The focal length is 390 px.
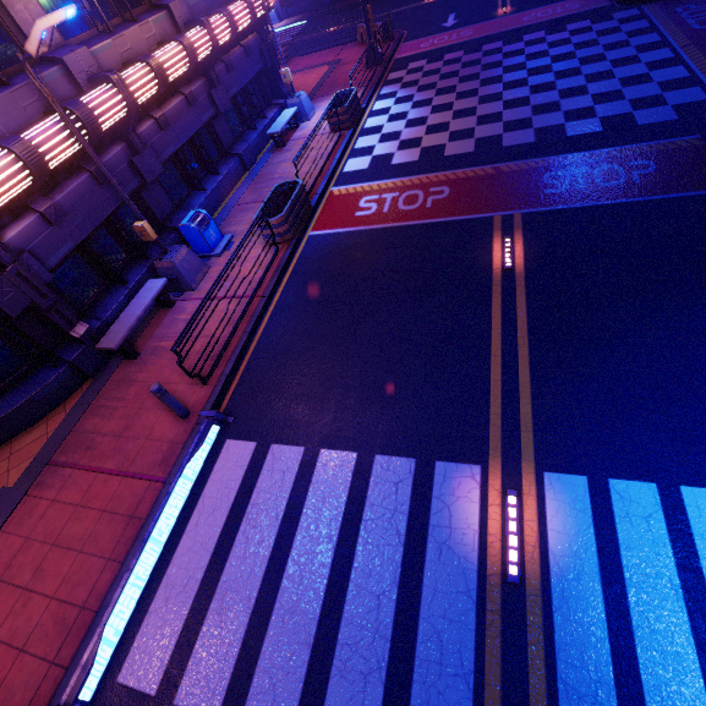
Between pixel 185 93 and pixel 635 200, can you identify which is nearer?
pixel 635 200

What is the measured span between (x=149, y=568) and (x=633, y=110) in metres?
16.8

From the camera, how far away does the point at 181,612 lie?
6071 mm

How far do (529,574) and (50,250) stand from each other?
11.5 m

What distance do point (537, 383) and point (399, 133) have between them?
481 inches

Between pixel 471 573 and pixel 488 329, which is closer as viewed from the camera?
pixel 471 573

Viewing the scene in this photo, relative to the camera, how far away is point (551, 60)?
15.5m

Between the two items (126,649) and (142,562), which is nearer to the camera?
(126,649)

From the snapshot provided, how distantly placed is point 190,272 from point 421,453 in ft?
27.9

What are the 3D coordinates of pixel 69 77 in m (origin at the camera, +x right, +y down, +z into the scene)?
(-6.91, -6.72, 9.51)

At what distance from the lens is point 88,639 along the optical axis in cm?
601

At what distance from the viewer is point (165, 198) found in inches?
505

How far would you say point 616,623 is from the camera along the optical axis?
463 cm

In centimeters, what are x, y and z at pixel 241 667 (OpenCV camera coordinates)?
(-151, 426, 541)

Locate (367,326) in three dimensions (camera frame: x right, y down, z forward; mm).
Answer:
(341, -615, 8854)

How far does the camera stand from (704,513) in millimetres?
5050

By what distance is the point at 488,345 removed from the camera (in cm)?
762

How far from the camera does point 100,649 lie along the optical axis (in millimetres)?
5920

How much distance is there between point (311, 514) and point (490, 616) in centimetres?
291

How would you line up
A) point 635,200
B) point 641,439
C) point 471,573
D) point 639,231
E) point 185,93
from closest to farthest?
point 471,573
point 641,439
point 639,231
point 635,200
point 185,93

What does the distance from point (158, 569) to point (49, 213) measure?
8.18 meters

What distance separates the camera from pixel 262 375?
28.8ft

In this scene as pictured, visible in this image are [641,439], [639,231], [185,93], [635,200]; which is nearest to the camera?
[641,439]
